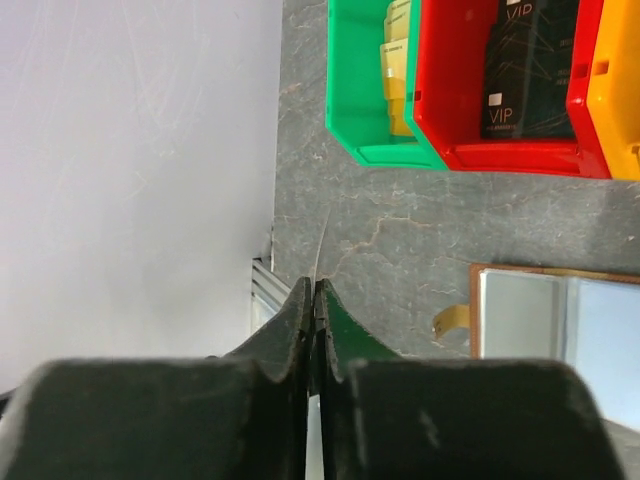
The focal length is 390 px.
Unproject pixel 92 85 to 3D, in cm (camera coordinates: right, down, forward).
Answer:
(-32.9, -22.7, 56.4)

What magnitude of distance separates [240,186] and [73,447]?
722 millimetres

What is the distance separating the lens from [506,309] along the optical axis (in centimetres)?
31.2

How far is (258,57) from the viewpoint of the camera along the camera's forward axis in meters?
0.678

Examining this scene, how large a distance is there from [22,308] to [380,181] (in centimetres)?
57.3

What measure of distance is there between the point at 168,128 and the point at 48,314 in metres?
0.354

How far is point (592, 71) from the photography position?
195 millimetres

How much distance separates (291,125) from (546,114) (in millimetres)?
403

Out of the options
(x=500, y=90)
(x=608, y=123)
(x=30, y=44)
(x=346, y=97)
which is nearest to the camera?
(x=608, y=123)

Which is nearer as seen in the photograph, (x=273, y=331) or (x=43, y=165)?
(x=273, y=331)

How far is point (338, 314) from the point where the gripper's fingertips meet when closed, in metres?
0.044

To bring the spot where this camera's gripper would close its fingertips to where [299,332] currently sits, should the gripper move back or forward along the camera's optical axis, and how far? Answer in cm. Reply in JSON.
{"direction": "back", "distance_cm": 5.6}

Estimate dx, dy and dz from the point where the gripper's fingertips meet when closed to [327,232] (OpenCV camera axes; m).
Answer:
(0.015, -0.030, 0.408)

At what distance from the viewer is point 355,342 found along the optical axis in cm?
8.6

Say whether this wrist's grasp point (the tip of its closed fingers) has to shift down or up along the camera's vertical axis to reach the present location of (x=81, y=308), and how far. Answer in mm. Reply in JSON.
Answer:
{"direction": "down", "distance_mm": 93}

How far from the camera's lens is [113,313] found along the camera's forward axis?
67.4cm

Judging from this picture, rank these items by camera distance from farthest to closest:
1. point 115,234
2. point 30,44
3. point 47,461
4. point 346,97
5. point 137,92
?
point 115,234, point 137,92, point 30,44, point 346,97, point 47,461

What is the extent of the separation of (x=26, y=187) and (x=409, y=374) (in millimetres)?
681

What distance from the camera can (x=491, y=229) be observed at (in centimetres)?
34.0

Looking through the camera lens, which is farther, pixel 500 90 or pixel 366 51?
pixel 366 51

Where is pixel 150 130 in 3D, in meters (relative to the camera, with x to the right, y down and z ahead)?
(-0.268, -0.177, 0.622)

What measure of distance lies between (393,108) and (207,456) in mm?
423

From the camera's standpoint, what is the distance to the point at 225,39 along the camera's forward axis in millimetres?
642

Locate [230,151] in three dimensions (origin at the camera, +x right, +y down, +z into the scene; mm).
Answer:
(-157, -161, 702)

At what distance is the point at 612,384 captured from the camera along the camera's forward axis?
0.265m

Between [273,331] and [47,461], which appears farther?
[273,331]

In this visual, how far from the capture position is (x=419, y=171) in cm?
40.2
